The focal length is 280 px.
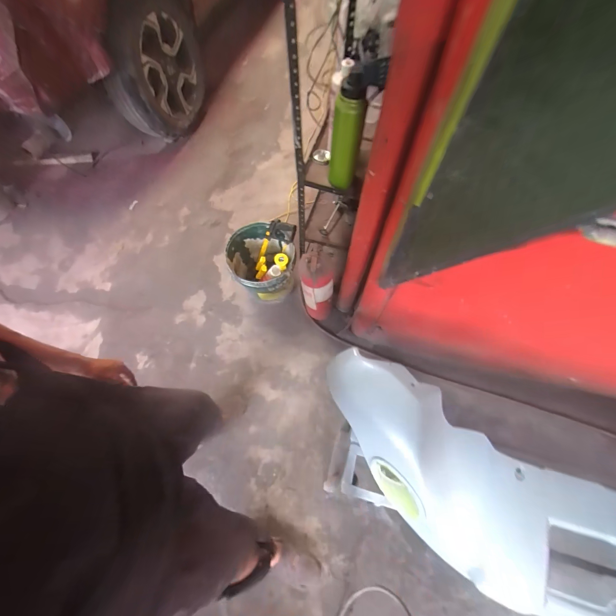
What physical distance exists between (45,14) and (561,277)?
2000mm

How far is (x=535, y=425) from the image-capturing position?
3.727 ft

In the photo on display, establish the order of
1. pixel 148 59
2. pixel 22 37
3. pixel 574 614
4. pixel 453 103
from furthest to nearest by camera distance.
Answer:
pixel 148 59 → pixel 22 37 → pixel 574 614 → pixel 453 103

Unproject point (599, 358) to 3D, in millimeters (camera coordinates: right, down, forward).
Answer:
(947, 165, 903)

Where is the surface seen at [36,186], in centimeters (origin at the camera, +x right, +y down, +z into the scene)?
(-168.4, -75.6, 172.5)

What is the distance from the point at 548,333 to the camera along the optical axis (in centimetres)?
87.8

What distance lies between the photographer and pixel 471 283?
2.551ft

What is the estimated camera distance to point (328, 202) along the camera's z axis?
121.7 centimetres

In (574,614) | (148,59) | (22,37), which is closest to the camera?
(574,614)

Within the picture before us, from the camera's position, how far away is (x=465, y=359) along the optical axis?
1.174 meters

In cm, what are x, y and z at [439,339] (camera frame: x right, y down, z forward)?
(51.9, 12.3, 109.9)

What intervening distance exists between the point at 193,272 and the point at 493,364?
59.60 inches

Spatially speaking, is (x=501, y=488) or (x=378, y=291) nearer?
(x=501, y=488)

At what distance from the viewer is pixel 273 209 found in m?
1.842

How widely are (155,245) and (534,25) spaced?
1722 millimetres

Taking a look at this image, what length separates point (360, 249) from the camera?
93.8cm

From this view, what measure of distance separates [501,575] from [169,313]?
5.047ft

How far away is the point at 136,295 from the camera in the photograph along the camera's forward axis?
1.501 metres

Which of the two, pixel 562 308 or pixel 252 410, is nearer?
pixel 562 308

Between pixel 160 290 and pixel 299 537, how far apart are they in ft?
4.307

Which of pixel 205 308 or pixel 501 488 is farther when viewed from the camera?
pixel 205 308

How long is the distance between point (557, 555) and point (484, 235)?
93.3cm

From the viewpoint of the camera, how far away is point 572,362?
0.966 m
